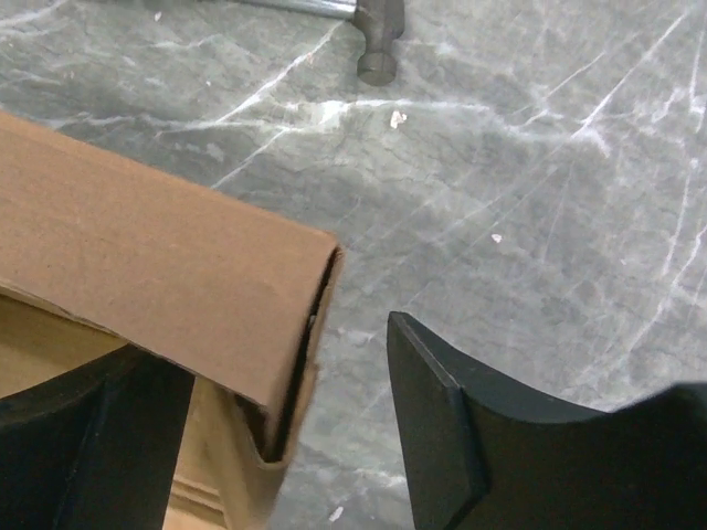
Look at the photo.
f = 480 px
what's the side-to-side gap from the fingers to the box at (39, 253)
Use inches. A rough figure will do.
2 inches to the left
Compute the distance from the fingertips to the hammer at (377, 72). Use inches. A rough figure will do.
5 inches
